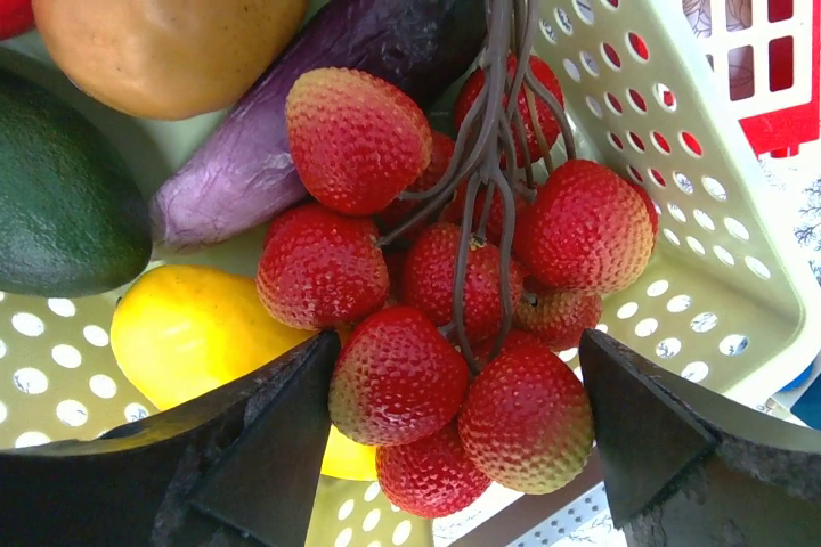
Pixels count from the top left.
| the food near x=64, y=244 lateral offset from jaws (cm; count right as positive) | -11.2 |
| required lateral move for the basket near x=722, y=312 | right |
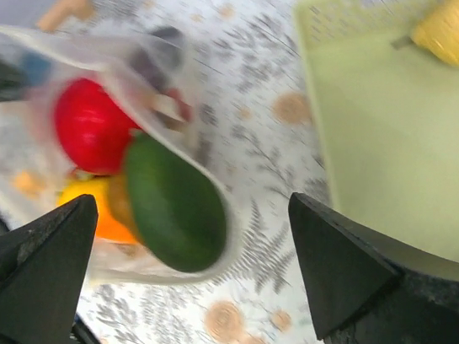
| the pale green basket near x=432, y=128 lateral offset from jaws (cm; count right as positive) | 23.7 |
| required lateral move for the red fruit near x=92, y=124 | left |
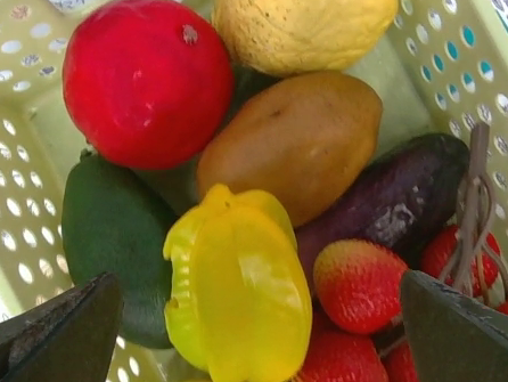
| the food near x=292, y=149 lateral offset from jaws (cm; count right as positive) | 1.3 |
